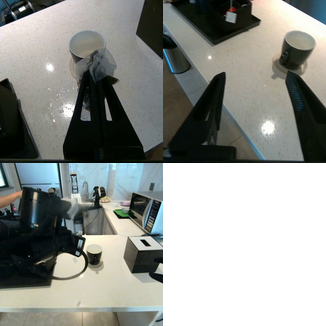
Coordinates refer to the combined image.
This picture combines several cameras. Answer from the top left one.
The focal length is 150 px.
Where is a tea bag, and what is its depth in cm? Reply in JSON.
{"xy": [99, 63], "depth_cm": 13.0}
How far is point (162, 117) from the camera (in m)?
0.36
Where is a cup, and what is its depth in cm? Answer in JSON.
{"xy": [87, 44], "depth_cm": 38.5}
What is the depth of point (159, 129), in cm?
34.8
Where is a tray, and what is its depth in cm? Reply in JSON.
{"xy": [3, 126], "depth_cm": 30.5}
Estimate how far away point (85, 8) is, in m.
0.57
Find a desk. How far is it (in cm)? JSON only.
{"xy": [26, 55], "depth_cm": 48.9}
